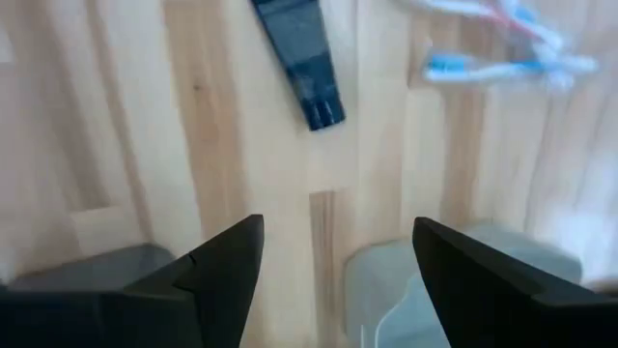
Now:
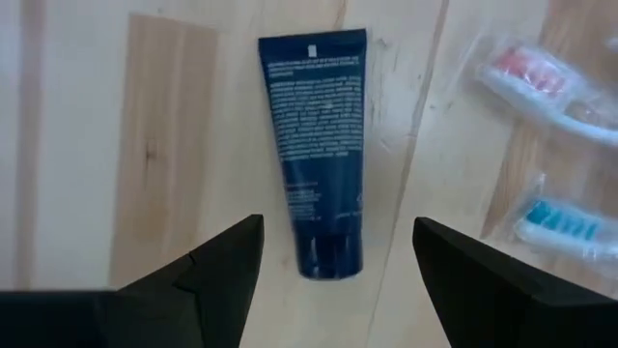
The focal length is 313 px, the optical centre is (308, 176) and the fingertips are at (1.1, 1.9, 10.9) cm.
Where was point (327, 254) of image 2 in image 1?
[324, 111]
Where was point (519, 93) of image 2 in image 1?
out of view
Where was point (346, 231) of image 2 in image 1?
[331, 96]
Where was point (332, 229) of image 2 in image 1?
[323, 97]
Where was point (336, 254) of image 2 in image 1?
[329, 109]
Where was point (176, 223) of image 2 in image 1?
[223, 129]
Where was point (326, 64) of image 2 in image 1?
out of view
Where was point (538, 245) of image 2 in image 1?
[439, 84]
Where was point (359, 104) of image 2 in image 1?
[320, 18]
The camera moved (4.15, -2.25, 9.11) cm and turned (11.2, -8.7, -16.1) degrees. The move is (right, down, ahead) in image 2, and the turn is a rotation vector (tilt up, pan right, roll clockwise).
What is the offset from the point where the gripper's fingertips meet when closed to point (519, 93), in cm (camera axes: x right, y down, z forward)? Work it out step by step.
Match in image 1: out of view, so can't triangulate
Depth ≈ 13.3 cm
Right of the camera ≈ 9.1 cm
Down from the camera ≈ -3.6 cm
From the fingertips = (right, down, depth) - fingertips = (9.1, -3.6, 13.3) - (1.1, 1.9, 10.9) = (8.0, -5.5, 2.4) cm
Between the fingers? no
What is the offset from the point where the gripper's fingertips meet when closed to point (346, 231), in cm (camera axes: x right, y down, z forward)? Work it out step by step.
Match in image 1: (331, 96)
Lens distortion: small
With the camera's turn undone = (331, 96) rotated by (-11.2, 8.7, 16.1) degrees = (391, 173)
Parallax in y = 173 - 231 = -58 px
Pixels from centre = 173 - 176 = -3 px
Depth = (focal length · move down - pixels from centre · move ahead) / parallax = (313 · (-2.25) - (-3) · 9.11) / (-58) = (-704.25 - (-27.33)) / (-58) = -676.92 / (-58) = 11.7 cm
Right of the camera = (x - centre x) · depth / focal length = (346 - 308) · 11.7 / 313 = 1.4 cm
Down from the camera = (y - centre y) · depth / focal length = (231 - 176) · 11.7 / 313 = 2.1 cm
From the fingertips = (right, down, depth) - fingertips = (1.4, 2.1, 11.7) - (1.1, 1.9, 10.9) = (0.3, 0.2, 0.8) cm
Between the fingers? maybe
